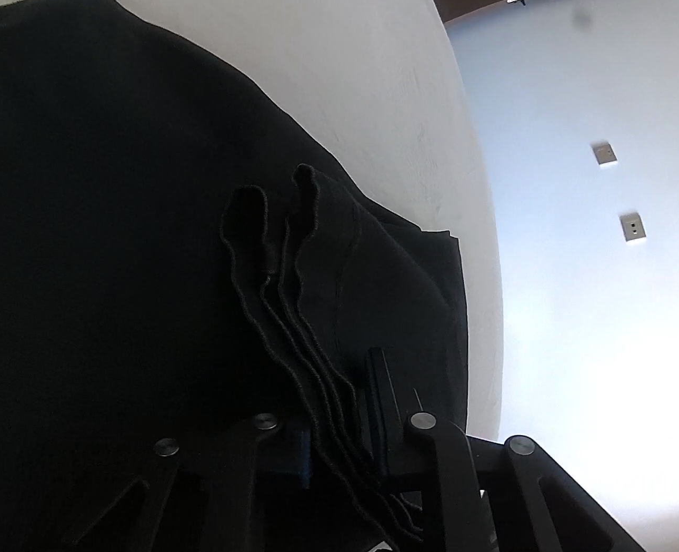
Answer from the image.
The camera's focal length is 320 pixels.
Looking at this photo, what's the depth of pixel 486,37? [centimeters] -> approx. 131.6cm
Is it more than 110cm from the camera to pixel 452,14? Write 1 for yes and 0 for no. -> 1
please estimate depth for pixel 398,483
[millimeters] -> approx. 61mm
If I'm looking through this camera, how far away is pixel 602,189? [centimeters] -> approx. 84.3cm
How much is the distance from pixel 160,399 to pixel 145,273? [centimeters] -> approx. 3.9cm
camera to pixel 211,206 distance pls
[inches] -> approx. 4.2in
